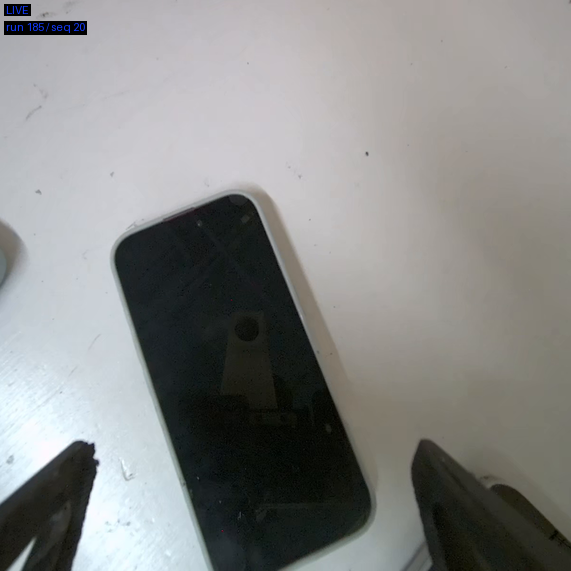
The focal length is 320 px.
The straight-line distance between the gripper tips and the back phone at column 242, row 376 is 0.048 metres.
